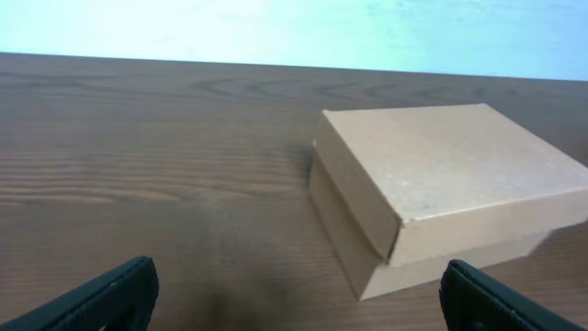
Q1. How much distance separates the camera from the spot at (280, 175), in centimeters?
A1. Close to 36cm.

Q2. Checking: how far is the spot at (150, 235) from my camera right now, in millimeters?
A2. About 279mm.

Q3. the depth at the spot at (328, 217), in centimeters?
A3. Estimated at 30cm.

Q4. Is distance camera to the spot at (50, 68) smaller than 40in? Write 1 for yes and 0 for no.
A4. 1

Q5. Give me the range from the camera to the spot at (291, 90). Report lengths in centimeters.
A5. 53cm from the camera.

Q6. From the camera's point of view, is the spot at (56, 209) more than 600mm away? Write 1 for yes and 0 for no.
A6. 0

